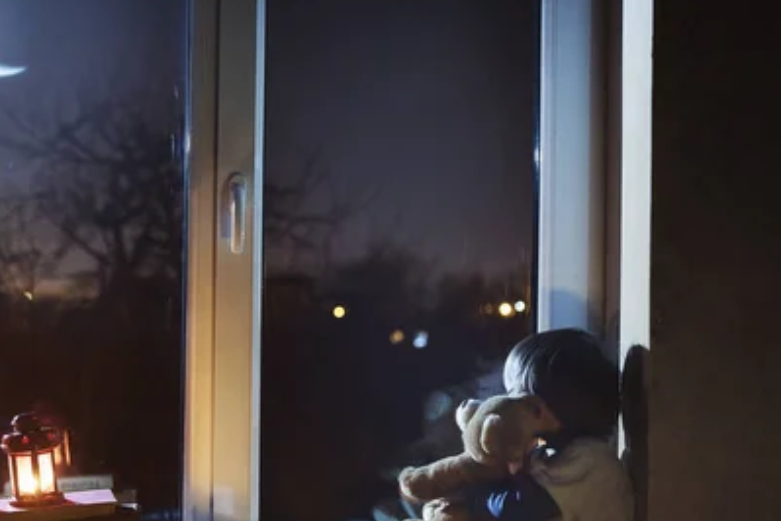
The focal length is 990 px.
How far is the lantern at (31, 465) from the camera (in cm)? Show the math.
Endpoints: (28, 412), (30, 506)
Real size ≈ 18.1 cm
Size in the image = √((30 − 28)² + (506 − 412)²) = 94 px
Distance = focal length × real size ÷ size in the image = 990 × 18.1 ÷ 94 = 190.6 cm
